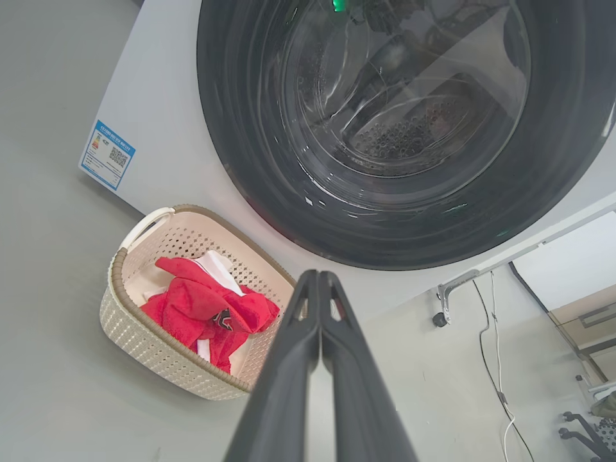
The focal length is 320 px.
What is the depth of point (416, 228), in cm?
43.9
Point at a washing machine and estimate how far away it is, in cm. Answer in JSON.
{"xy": [406, 135], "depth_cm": 43.8}
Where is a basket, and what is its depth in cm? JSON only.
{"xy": [181, 231], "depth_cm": 49.4}
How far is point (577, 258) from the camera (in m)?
2.90
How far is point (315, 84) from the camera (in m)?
0.42
